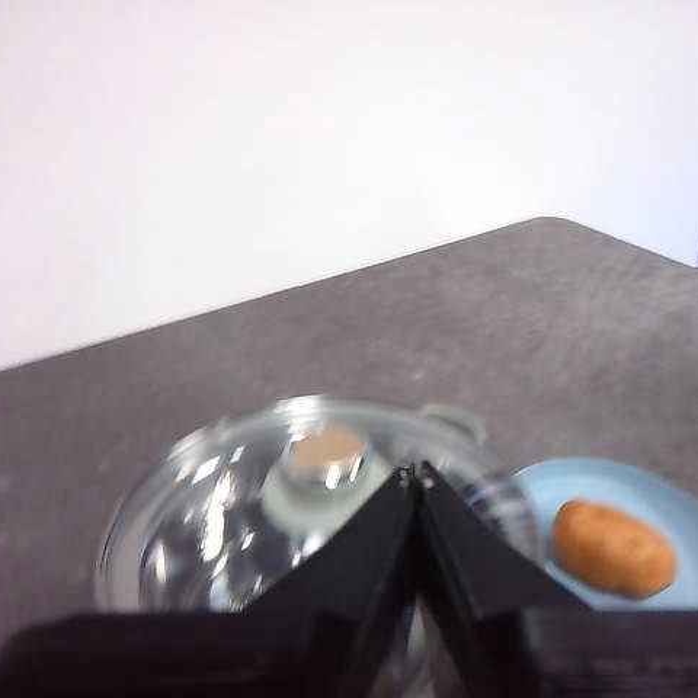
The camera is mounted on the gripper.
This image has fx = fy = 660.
Suppose a straight sweep across the picture passes the oval brown-orange potato and then the lid. Does it end on the left or right side?
A: right B: left
Answer:
B
Suppose a robot drags the oval brown-orange potato a little to the right. Relative to the image, is that toward the centre or away from the centre?
A: away from the centre B: toward the centre
Answer:
A
